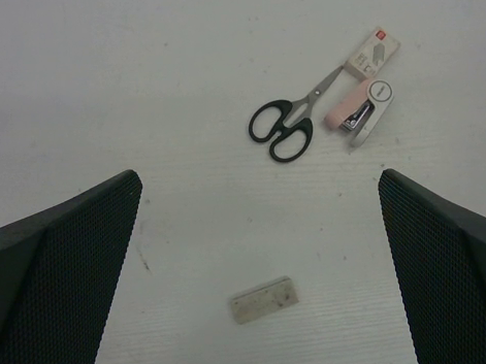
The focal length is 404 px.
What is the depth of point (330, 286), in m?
0.352
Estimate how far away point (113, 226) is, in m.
0.124
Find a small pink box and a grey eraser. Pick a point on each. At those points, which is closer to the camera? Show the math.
Small pink box: pixel (375, 49), depth ≈ 39.4 cm
Grey eraser: pixel (265, 299), depth ≈ 33.6 cm
Compare the depths: 33.6 < 39.4
Closer to the camera: grey eraser
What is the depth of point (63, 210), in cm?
10.4
